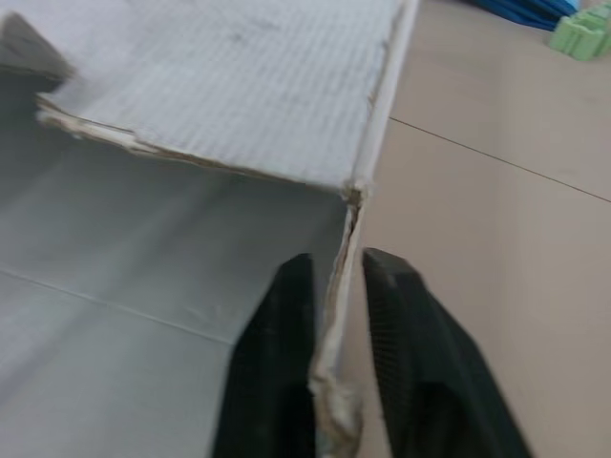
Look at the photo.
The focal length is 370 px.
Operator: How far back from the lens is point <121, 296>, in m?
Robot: Close to 0.141 m.
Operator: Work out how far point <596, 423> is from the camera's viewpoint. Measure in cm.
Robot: Around 11.8 cm.
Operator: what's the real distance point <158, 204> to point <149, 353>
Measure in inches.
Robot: Close to 2.7 in.
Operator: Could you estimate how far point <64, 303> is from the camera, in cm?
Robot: Looks like 13.9 cm.
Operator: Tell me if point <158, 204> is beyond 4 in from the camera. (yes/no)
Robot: Yes
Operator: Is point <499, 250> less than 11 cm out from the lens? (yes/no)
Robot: No
